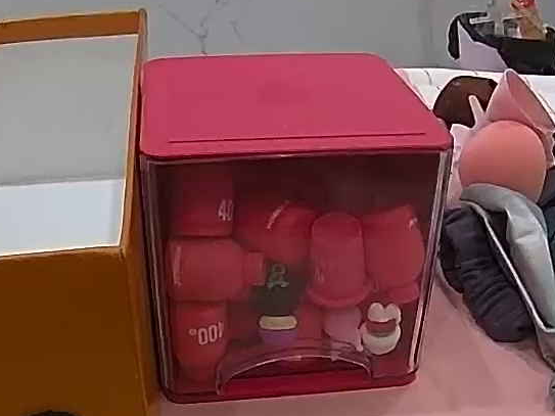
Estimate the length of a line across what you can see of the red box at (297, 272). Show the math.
Physical size ~ 15.9 cm
Opposite edges: (292, 54), (301, 392)
Size in the image = sqrt((301 - 292)**2 + (392 - 54)**2) = 338 px
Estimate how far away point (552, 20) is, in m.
1.77
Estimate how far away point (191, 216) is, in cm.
29.5
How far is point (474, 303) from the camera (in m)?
0.40
